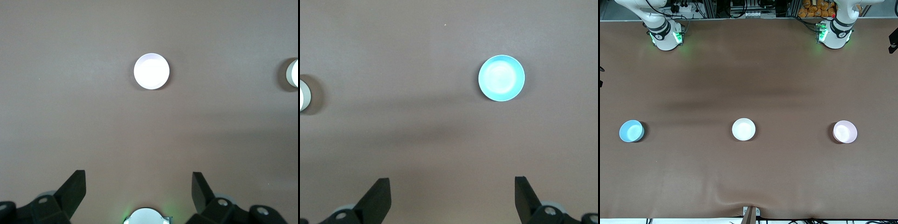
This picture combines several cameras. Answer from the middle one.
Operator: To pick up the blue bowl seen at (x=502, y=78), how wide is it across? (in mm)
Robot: 125 mm
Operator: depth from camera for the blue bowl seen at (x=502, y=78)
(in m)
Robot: 0.579 m
